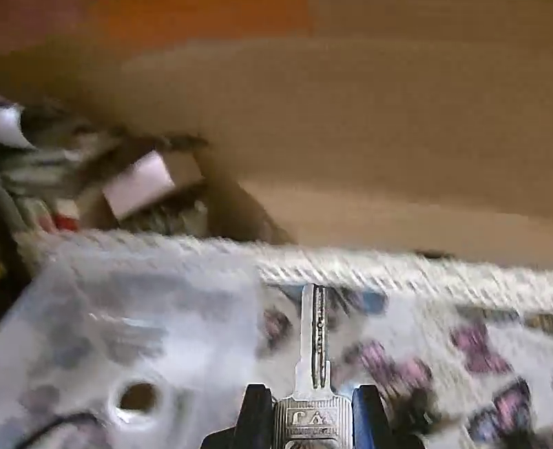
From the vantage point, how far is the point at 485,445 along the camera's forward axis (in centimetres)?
21.6

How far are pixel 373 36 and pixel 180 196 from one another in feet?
0.76

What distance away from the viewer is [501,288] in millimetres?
323

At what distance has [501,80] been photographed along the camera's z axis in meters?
0.32

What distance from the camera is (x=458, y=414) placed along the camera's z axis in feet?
0.79

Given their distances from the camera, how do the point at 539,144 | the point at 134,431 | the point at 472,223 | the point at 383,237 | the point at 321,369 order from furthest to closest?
the point at 383,237, the point at 472,223, the point at 539,144, the point at 134,431, the point at 321,369

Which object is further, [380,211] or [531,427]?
[380,211]

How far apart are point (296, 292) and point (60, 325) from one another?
21.3cm

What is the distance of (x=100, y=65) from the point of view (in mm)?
405

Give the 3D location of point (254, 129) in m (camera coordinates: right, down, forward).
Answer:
(-0.022, -0.092, 0.407)

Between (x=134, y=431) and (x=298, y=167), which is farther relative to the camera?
(x=298, y=167)

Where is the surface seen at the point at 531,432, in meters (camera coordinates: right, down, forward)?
(0.167, 0.130, 0.216)

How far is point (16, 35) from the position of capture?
0.40 m

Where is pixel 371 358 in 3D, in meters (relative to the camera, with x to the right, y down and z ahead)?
(0.068, 0.096, 0.290)

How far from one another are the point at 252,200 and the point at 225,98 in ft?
0.36

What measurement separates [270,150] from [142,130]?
5.54 inches

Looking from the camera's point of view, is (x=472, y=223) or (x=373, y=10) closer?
(x=373, y=10)

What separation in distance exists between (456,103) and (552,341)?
0.22 metres

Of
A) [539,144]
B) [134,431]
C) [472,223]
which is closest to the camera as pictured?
[134,431]

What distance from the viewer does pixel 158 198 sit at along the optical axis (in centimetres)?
40.0

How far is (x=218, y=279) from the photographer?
1.205ft

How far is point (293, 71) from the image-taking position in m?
0.37

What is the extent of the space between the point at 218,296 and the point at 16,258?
0.717ft
